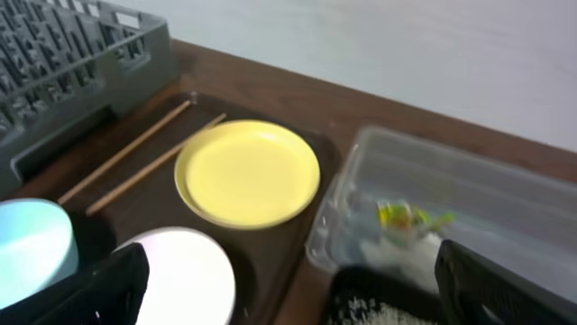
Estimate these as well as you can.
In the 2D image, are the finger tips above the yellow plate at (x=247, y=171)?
no

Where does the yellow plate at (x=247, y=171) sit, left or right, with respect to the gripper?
left

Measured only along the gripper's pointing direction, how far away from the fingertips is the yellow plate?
about 0.283m

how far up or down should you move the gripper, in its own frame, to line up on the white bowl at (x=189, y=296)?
0.160m down

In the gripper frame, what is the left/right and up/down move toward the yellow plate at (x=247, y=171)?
0.054m left; 0.107m down

